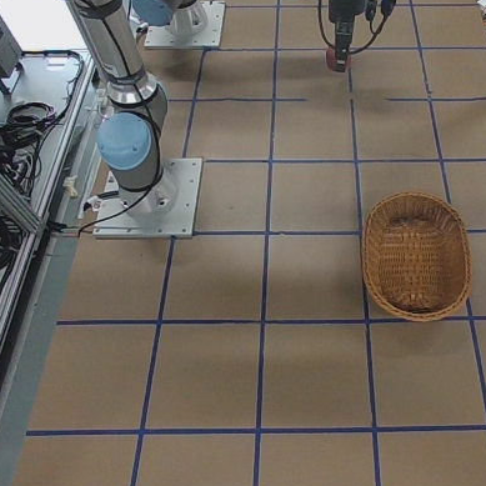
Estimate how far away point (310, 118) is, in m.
1.39
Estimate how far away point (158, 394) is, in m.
0.98
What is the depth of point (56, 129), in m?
2.27
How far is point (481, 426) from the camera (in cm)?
94.6
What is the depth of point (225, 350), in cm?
103.1
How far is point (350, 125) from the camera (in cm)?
136.5
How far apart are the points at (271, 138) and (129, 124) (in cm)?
42.8
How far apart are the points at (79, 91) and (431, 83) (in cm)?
186.8
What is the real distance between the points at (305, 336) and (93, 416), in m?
0.47
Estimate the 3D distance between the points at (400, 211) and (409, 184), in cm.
12.2
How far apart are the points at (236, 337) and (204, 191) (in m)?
0.43
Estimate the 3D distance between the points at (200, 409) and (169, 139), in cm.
78.1
